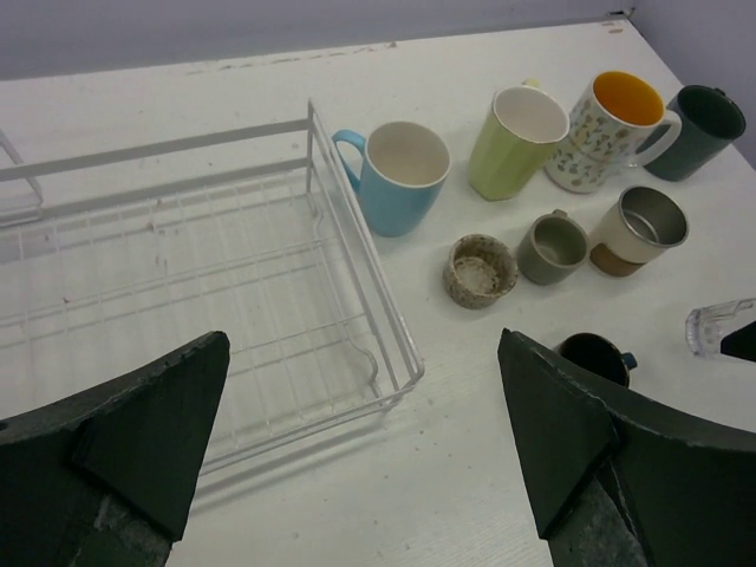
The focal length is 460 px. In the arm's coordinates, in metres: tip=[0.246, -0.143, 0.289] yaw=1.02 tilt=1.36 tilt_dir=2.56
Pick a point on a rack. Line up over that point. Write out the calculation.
Rack: at (255, 253)
Where the gripper would land: (322, 478)
Error right in the picture ≈ -0.082 m
Error up in the picture ≈ 0.211 m
Picture right, in the arm's axes = (cos(yaw), sin(yaw)) = (cos(1.02), sin(1.02)) = (0.523, 0.852)
Picture up, in the arm's axes = (-sin(yaw), cos(yaw)) = (-0.852, 0.523)
Move = error right × picture right + error up × picture up = -0.082 × (0.523, 0.852) + 0.211 × (-0.852, 0.523) = (-0.223, 0.040) m
New position = tip + move = (0.246, -0.143) + (-0.223, 0.040) = (0.023, -0.103) m
Distance to move = √((-0.223)² + 0.040²) = 0.227 m
Lined up to begin with (within 0.02 m)? 0.227 ≥ 0.02, so no
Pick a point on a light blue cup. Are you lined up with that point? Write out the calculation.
Light blue cup: at (405, 158)
Where the gripper would land: (322, 478)
Error right in the picture ≈ 0.061 m
Error up in the picture ≈ 0.287 m
Picture right, in the arm's axes = (cos(yaw), sin(yaw)) = (cos(1.02), sin(1.02)) = (0.523, 0.852)
Picture up, in the arm's axes = (-sin(yaw), cos(yaw)) = (-0.852, 0.523)
Move = error right × picture right + error up × picture up = 0.061 × (0.523, 0.852) + 0.287 × (-0.852, 0.523) = (-0.213, 0.202) m
New position = tip + move = (0.246, -0.143) + (-0.213, 0.202) = (0.033, 0.059) m
Distance to move = √((-0.213)² + 0.202²) = 0.294 m
Lined up (within 0.02 m)? 0.294 ≥ 0.02, so no
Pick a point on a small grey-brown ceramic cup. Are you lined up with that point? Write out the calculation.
Small grey-brown ceramic cup: at (545, 265)
Where the gripper would land: (322, 478)
Error right in the picture ≈ 0.211 m
Error up in the picture ≈ 0.200 m
Picture right, in the arm's axes = (cos(yaw), sin(yaw)) = (cos(1.02), sin(1.02)) = (0.523, 0.852)
Picture up, in the arm's axes = (-sin(yaw), cos(yaw)) = (-0.852, 0.523)
Move = error right × picture right + error up × picture up = 0.211 × (0.523, 0.852) + 0.200 × (-0.852, 0.523) = (-0.060, 0.284) m
New position = tip + move = (0.246, -0.143) + (-0.060, 0.284) = (0.186, 0.141) m
Distance to move = √((-0.060)² + 0.284²) = 0.290 m
Lined up (within 0.02 m)? 0.290 ≥ 0.02, so no
